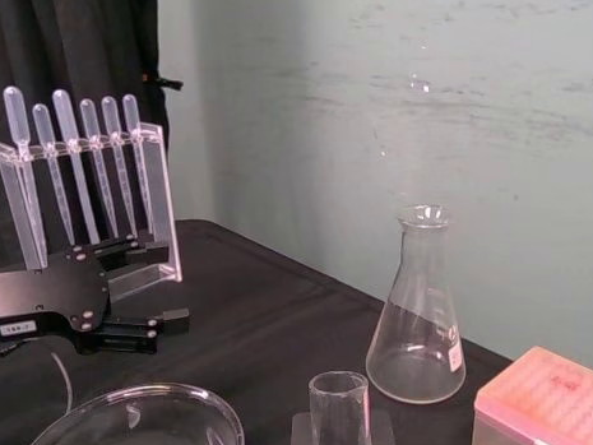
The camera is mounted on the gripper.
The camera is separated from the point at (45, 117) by 50.2 cm.
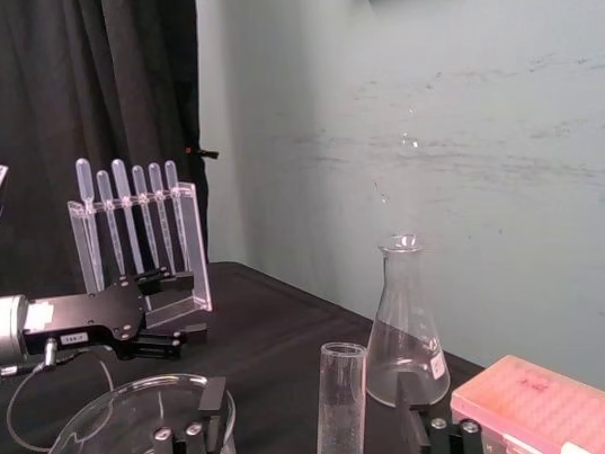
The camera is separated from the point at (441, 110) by 74.2 cm.
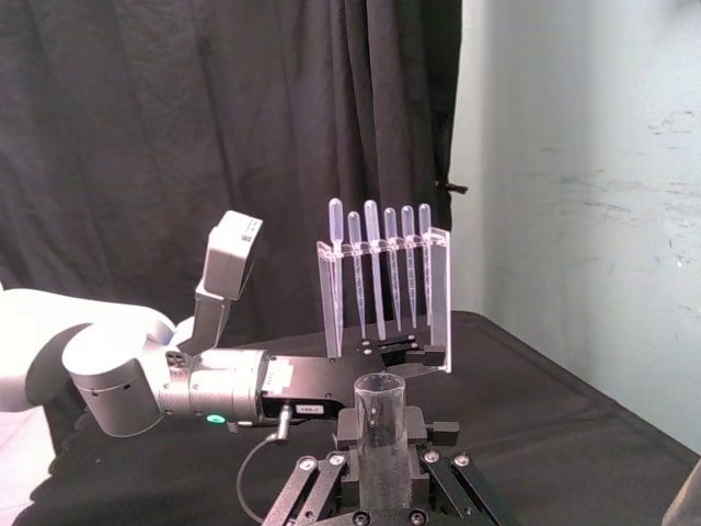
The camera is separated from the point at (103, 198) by 105.3 cm.
